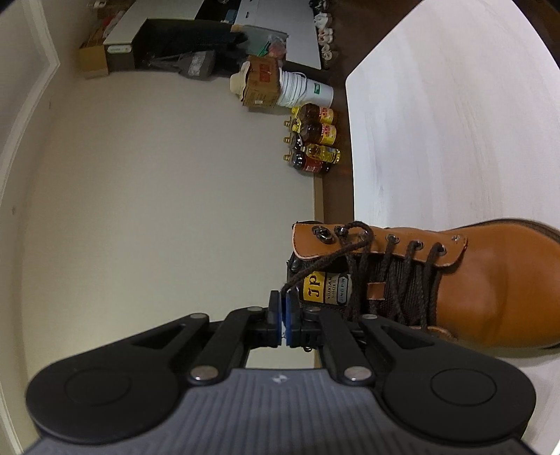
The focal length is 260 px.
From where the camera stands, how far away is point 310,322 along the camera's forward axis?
99 mm

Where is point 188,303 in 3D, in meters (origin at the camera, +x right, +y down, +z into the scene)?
(-0.610, 0.414, 1.559)

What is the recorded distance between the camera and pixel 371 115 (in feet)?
1.246

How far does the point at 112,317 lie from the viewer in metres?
1.366

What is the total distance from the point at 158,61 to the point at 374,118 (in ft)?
7.078

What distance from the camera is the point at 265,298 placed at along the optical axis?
5.666 ft

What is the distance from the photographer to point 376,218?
36.9cm

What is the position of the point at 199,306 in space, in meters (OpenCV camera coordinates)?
(-0.537, 0.437, 1.578)

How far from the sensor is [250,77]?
5.308ft

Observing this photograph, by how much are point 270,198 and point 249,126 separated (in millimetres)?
602

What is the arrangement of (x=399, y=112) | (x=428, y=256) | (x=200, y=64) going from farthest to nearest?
(x=200, y=64) > (x=399, y=112) > (x=428, y=256)

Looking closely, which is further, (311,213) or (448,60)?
(311,213)

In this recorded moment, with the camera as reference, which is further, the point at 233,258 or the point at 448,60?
the point at 233,258

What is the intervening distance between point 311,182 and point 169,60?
5.279 feet

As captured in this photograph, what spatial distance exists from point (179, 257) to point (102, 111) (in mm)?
1340

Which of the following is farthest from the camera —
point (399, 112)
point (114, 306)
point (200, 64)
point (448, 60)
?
point (200, 64)

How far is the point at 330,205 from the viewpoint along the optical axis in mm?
1840

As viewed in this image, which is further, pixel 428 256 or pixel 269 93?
pixel 269 93

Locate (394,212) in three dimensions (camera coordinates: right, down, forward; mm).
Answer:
(153, -36, 333)

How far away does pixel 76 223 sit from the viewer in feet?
4.439

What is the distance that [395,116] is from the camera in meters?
0.324

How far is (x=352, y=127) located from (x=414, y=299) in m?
0.380

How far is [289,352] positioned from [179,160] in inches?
61.77
